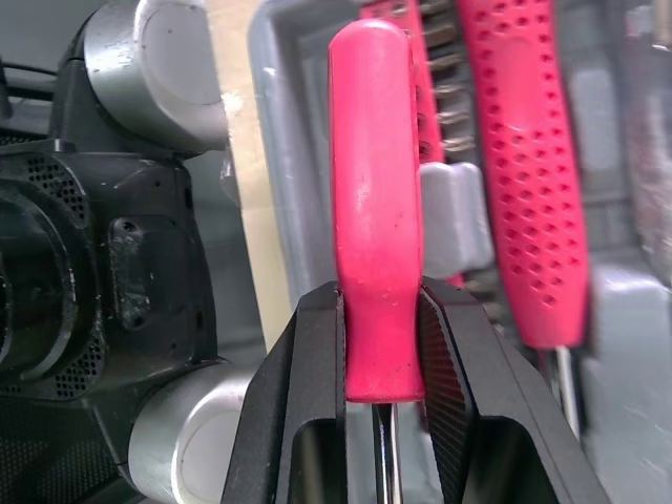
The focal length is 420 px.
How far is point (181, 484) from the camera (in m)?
0.251
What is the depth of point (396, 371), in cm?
8.5
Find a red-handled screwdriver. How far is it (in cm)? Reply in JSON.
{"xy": [373, 210], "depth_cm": 8.9}
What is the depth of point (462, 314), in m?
0.073
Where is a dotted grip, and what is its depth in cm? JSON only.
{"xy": [525, 188], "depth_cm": 11.0}
